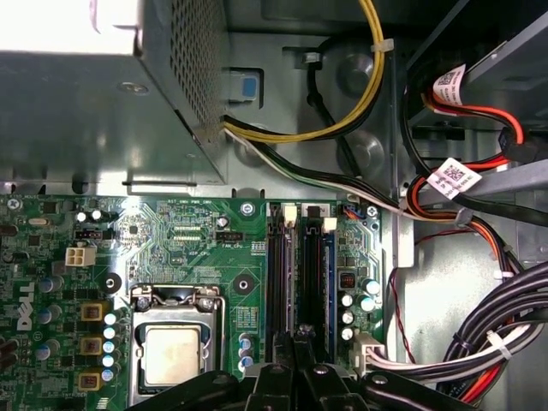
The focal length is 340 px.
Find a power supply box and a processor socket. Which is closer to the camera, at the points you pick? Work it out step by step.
Power supply box: at (104, 95), depth ≈ 7.4 cm
Processor socket: at (170, 354), depth ≈ 18.4 cm
Depths: 7.4 < 18.4
Answer: power supply box
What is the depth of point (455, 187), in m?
0.13
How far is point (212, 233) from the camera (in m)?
0.20
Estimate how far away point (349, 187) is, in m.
0.20
